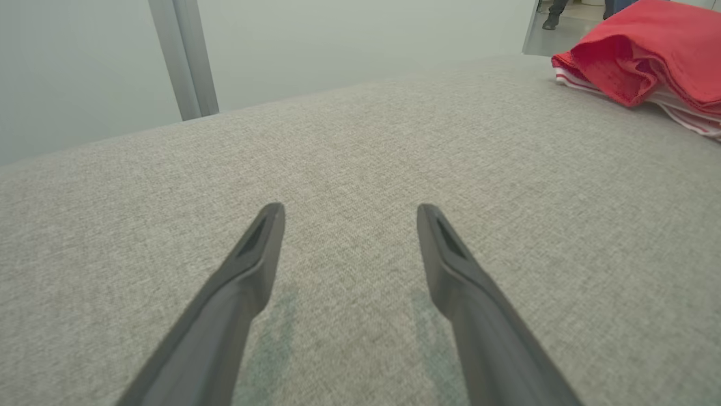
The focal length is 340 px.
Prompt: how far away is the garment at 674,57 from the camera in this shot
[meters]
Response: 0.259 m

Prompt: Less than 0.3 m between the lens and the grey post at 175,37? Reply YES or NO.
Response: NO

